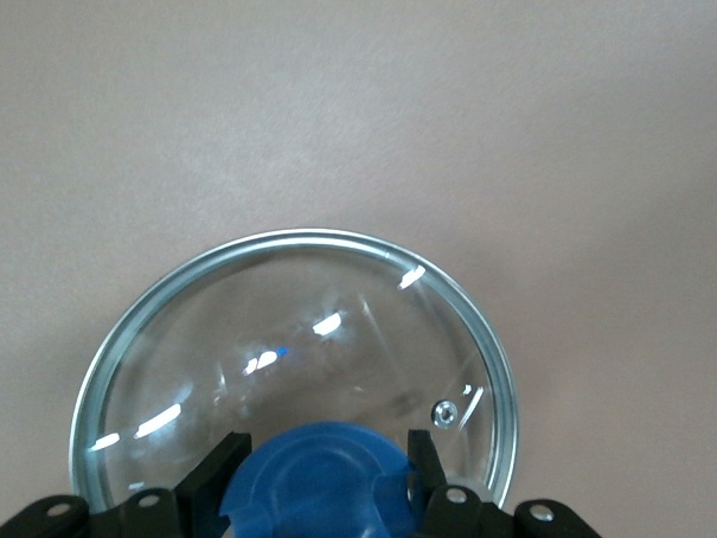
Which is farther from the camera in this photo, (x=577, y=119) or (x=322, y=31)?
(x=577, y=119)

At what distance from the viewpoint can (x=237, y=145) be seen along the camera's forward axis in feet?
0.624

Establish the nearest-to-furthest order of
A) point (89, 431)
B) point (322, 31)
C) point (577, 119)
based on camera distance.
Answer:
point (89, 431), point (322, 31), point (577, 119)

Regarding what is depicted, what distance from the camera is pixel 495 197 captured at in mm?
210

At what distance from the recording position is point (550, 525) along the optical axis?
0.328ft

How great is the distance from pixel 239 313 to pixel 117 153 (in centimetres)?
8.0

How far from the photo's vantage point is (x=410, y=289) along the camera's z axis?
194mm

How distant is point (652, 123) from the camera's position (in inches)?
8.70

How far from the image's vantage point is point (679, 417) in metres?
0.233

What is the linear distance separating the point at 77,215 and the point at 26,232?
0.020 metres

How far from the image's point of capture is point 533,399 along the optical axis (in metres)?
0.218

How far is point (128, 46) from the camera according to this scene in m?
0.181

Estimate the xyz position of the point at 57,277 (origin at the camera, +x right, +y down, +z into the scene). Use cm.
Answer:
(-12.0, 0.4, 18.1)

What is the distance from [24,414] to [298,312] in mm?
118

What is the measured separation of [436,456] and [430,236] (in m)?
0.099

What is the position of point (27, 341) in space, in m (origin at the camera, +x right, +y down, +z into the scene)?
(-0.132, 0.029, 0.181)

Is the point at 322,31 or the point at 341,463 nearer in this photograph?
the point at 341,463

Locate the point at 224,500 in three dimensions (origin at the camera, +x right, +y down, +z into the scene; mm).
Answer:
(-35, 61, 119)

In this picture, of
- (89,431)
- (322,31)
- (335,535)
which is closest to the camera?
(335,535)

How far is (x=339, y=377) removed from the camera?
7.43 inches

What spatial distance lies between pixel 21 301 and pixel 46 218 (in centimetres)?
3.4

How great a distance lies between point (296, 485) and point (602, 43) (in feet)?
0.749

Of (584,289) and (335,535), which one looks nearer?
(335,535)
